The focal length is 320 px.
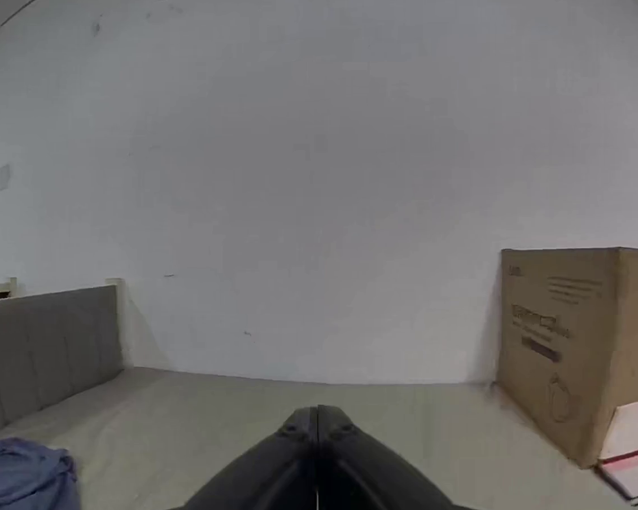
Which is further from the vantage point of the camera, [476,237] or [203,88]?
[203,88]

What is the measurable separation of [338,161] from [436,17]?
81.9cm

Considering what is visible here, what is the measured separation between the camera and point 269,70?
1164 mm

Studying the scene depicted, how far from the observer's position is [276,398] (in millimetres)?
970

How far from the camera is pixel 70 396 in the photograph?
0.808 m

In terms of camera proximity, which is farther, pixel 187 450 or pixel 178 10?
pixel 178 10

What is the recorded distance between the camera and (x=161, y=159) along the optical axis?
120.8 cm

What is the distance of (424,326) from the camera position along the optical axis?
108.9 cm

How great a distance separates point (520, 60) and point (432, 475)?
1.523m

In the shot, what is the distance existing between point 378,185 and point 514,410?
88.0cm

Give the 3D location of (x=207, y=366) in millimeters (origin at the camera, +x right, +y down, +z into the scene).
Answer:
(-446, 440, 1175)

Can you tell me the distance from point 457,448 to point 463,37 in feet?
4.859

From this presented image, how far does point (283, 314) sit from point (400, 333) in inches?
16.87

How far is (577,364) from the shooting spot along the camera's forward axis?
568 millimetres

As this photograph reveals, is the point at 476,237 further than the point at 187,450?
Yes

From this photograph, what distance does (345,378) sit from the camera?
1.114m

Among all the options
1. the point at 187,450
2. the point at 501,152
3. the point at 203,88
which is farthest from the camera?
the point at 203,88

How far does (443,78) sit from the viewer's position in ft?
3.562

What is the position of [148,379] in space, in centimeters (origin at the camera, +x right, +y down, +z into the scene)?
(-65.8, 47.2, 105.8)

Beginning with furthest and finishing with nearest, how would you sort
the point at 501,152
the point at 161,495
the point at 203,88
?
the point at 203,88 > the point at 501,152 > the point at 161,495

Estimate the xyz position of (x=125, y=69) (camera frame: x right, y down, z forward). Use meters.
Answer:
(-0.949, -0.944, 1.243)

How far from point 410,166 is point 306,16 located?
0.812m

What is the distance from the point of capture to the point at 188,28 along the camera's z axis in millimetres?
1211
